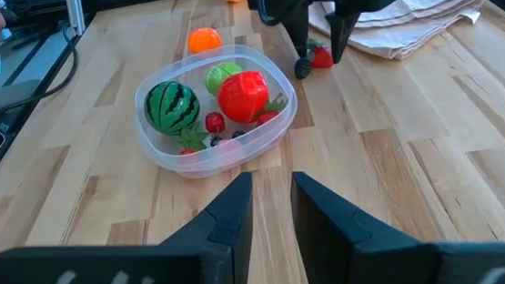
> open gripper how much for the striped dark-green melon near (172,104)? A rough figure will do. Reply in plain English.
The striped dark-green melon near (172,104) has a width of 2 in.
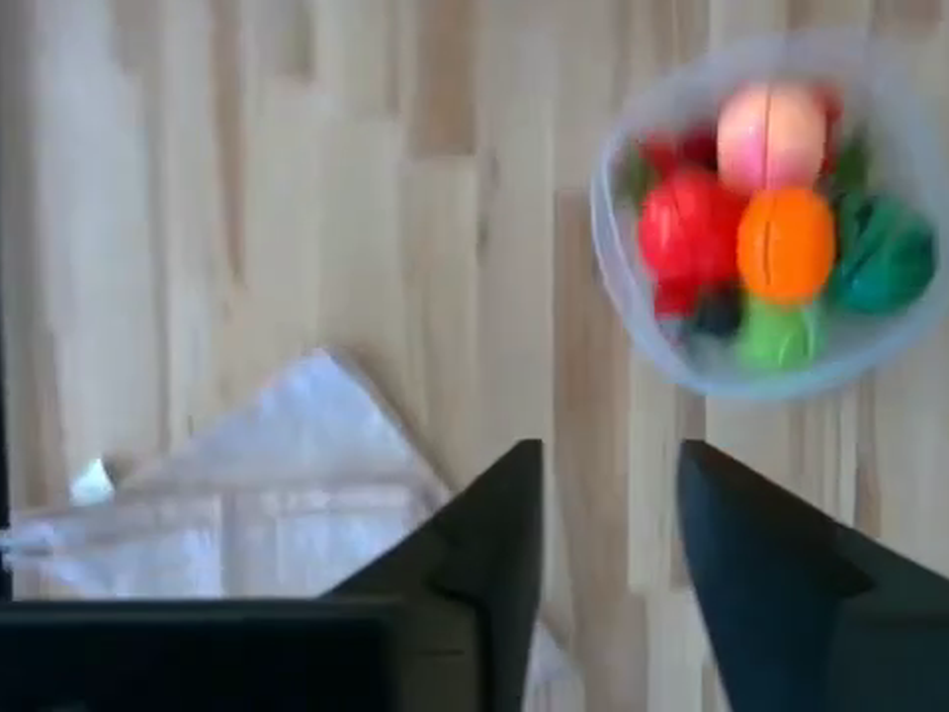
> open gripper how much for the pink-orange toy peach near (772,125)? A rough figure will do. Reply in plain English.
The pink-orange toy peach near (772,125) has a width of 2 in.
